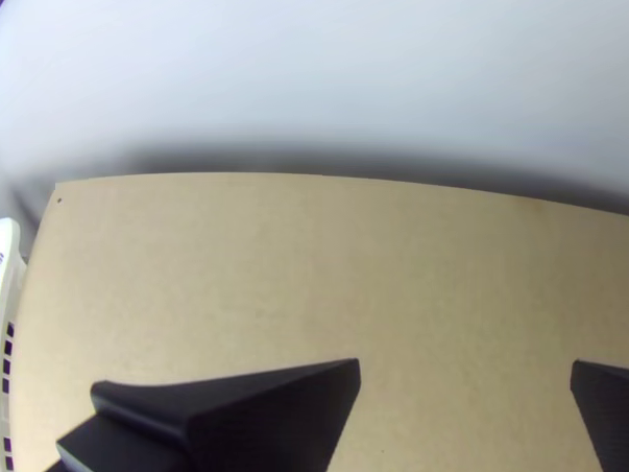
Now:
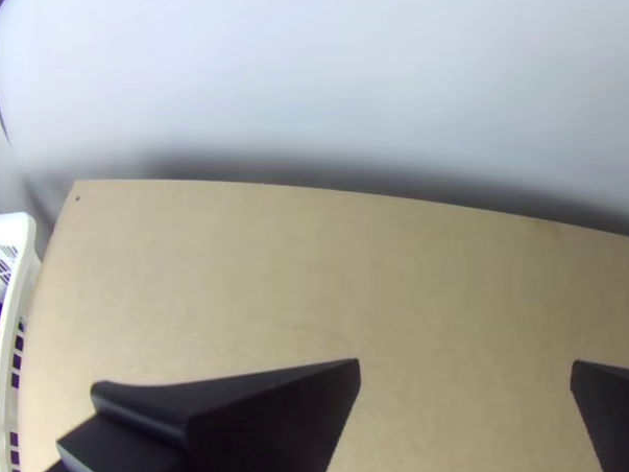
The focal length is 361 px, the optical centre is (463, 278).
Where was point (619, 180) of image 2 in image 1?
[611, 159]
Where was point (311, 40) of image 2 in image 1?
[289, 26]
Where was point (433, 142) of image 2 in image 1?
[418, 124]
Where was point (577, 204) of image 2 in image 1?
[569, 184]
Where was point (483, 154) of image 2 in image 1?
[470, 135]
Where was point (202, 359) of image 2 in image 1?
[186, 353]
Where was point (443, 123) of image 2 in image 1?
[428, 105]
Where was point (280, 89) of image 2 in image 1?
[260, 77]
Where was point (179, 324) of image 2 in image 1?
[163, 318]
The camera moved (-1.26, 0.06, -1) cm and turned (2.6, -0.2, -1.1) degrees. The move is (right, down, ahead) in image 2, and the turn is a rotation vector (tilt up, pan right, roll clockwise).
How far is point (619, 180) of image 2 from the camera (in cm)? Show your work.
Match in image 1: (611, 159)
Lens distortion: too large to triangulate
Depth ≈ 55.8 cm
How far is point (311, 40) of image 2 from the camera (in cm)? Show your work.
Match in image 1: (289, 26)
Lens distortion: too large to triangulate
Depth ≈ 29.1 cm
